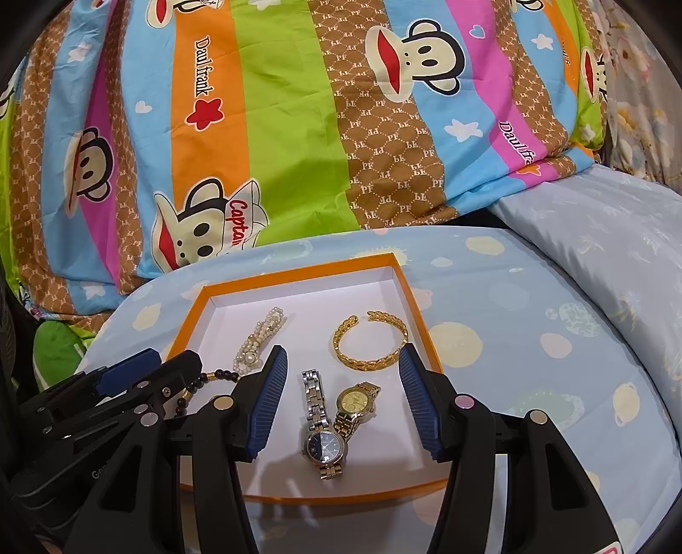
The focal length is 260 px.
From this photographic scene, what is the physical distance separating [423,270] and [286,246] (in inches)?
7.22

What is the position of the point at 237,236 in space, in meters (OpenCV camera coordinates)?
(-0.165, -0.079, 0.388)

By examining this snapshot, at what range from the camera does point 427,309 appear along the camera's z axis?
227 mm

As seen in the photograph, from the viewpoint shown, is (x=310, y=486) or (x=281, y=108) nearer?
(x=310, y=486)

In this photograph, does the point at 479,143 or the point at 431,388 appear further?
the point at 479,143

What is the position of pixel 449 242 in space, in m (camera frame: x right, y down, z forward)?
(0.135, -0.056, 0.311)

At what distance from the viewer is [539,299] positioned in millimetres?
203

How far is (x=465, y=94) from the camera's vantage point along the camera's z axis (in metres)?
0.347

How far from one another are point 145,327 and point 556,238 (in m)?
0.507

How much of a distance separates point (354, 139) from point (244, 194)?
0.190 metres

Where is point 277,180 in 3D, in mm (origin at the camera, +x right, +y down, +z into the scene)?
(-96, -157, 359)

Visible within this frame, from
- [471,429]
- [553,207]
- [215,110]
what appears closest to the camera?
[471,429]

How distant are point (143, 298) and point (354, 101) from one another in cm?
45.8

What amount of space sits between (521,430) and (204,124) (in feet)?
1.652

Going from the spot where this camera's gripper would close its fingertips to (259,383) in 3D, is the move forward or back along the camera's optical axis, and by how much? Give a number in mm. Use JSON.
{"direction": "back", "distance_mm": 42}

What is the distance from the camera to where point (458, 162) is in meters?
0.337

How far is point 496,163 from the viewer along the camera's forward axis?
0.343m

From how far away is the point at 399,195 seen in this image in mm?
358

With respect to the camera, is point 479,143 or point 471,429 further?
point 479,143

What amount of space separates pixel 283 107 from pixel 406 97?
20.8cm

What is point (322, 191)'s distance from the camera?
373 mm

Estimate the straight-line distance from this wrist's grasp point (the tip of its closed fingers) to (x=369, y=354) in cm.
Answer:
7.3

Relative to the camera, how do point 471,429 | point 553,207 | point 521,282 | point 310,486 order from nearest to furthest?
1. point 471,429
2. point 310,486
3. point 521,282
4. point 553,207

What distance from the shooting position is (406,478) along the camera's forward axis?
11.8 centimetres

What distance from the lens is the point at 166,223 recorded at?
0.345 meters

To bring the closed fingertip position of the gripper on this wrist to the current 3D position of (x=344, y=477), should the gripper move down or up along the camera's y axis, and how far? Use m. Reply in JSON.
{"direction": "down", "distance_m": 0.075}

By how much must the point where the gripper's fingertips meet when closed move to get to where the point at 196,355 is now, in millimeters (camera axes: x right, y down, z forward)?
(-90, 5, 10)
